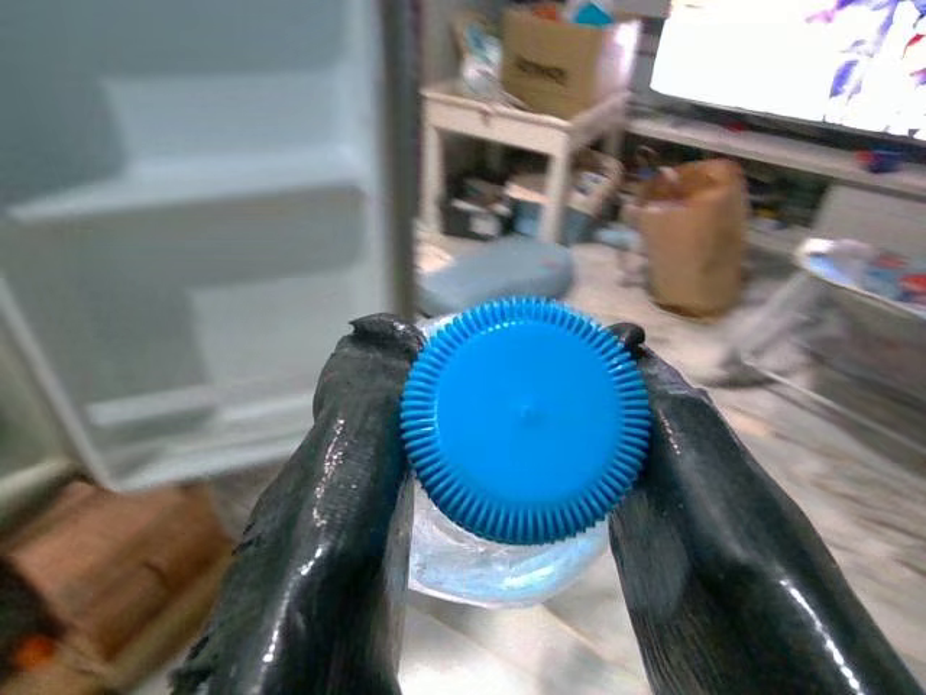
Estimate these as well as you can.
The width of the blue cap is 3.0 cm.
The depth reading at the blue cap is 7.1 cm.
